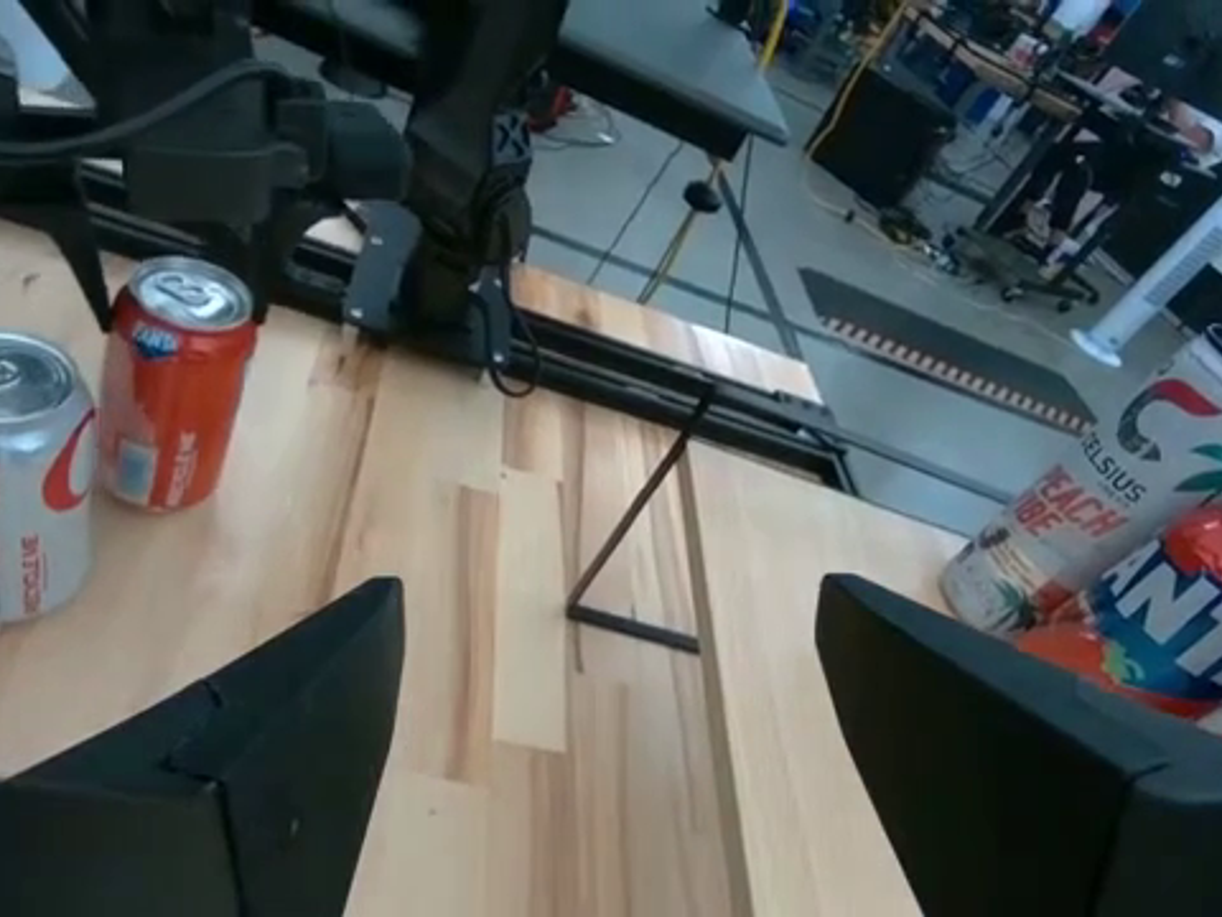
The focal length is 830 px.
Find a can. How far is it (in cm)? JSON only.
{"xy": [174, 383], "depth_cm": 37.3}
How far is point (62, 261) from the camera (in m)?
0.542
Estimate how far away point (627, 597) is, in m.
0.527
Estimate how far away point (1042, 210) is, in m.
4.054
